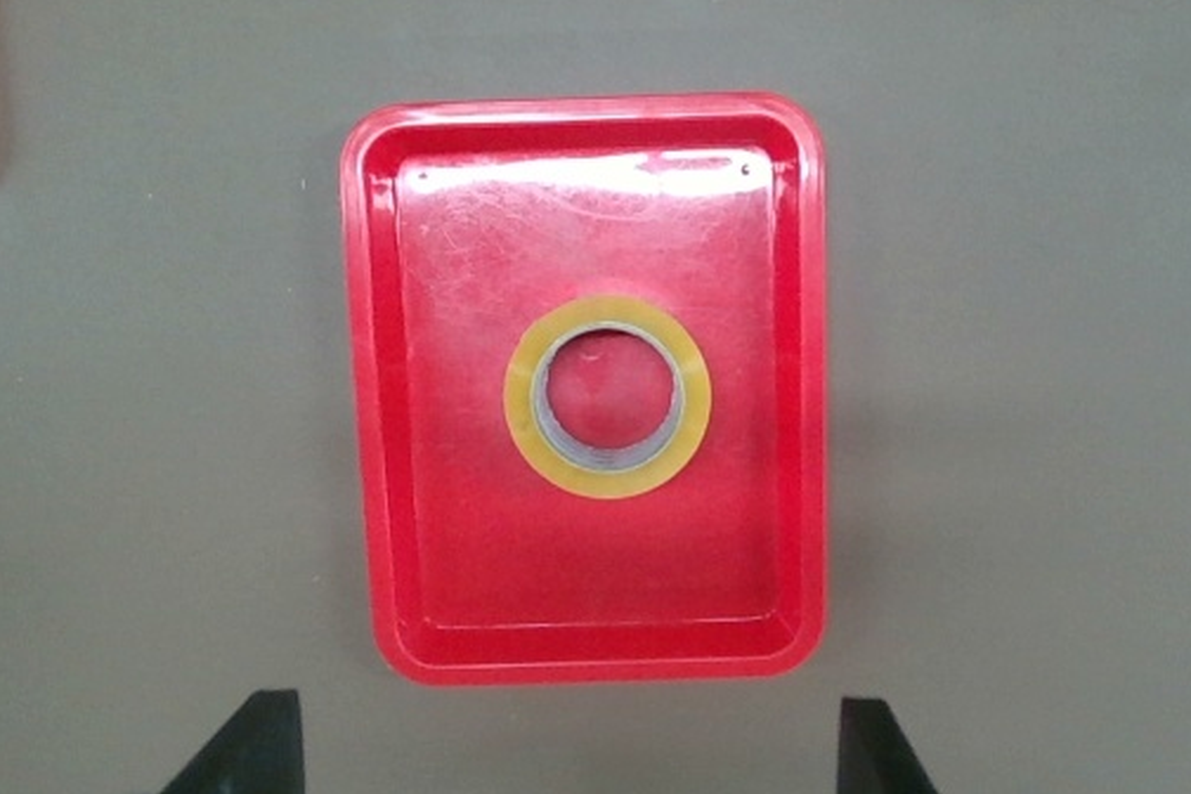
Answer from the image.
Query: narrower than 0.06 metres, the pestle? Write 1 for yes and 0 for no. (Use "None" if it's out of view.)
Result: None
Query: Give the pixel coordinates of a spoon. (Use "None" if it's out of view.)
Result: None
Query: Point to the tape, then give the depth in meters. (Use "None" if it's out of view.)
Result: x=693, y=400, 0.50 metres
